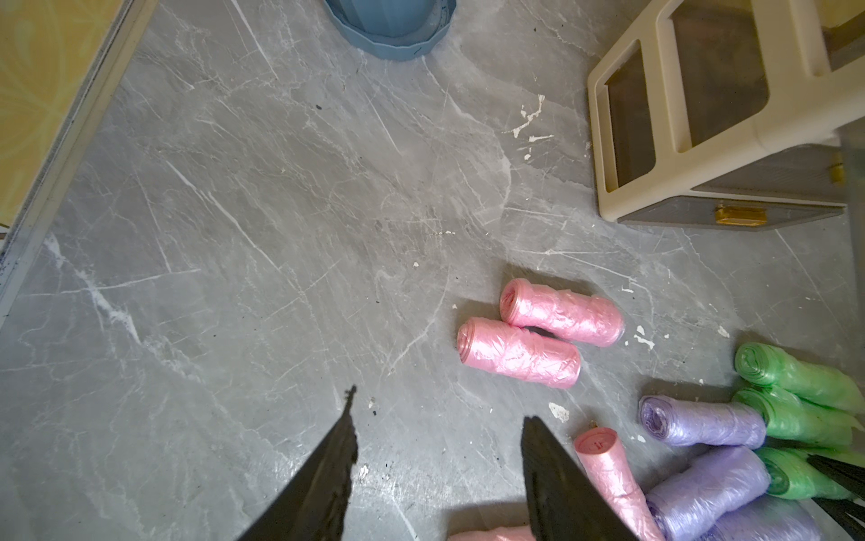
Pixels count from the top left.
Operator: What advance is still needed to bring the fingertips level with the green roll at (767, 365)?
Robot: 154 mm
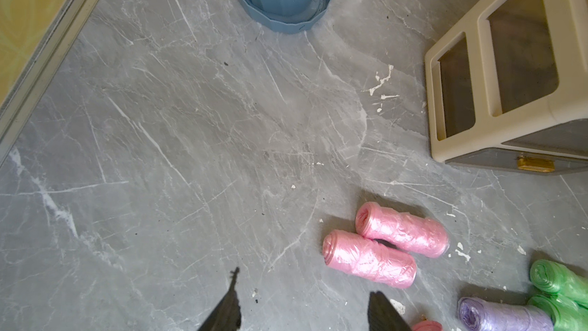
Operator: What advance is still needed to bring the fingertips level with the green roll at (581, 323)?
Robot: 116 mm
